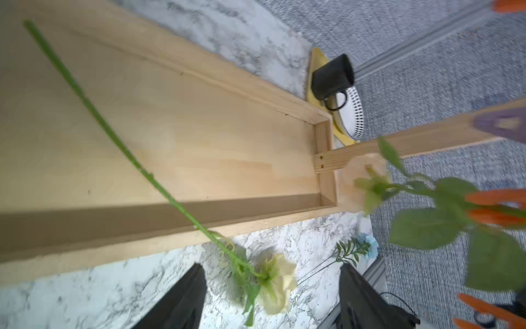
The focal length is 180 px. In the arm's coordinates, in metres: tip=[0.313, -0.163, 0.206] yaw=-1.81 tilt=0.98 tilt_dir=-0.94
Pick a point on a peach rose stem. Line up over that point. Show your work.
Peach rose stem: at (106, 126)
Spot straight below the gripper: (175, 240)
Offset right in the image ~ -0.070 m
Offset up in the image ~ 0.114 m
Image right, in the arm's axes = (cos(yaw), sin(yaw)) = (cos(-1.81), sin(-1.81)) = (-0.237, -0.972)
Image up, in the arm's axes = (-sin(yaw), cos(yaw)) = (0.972, -0.237)
Move = offset right * image right + offset up * image up = -0.070 * (-0.237, -0.972) + 0.114 * (0.972, -0.237) = (0.127, 0.041) m
New position = tip + move = (0.313, -0.163) + (0.127, 0.041) = (0.440, -0.122) m
Length of the move = sqrt(0.127**2 + 0.041**2) = 0.133 m
Lined up already (within 0.02 m)? 0.133 >= 0.02, so no
